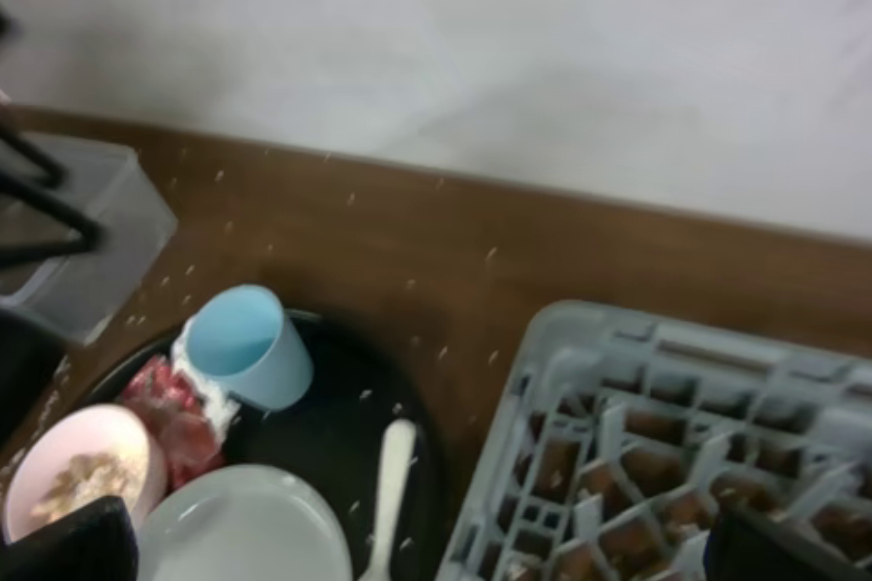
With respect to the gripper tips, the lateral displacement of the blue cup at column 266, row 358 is 10.5 cm left.
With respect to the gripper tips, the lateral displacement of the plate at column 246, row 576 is 11.9 cm left.
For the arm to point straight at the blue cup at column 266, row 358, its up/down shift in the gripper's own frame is 12.8 cm down.
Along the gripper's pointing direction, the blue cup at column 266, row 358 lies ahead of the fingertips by 29.0 cm.
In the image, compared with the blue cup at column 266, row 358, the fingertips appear lower.
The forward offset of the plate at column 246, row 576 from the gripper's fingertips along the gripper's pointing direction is 22.7 cm.
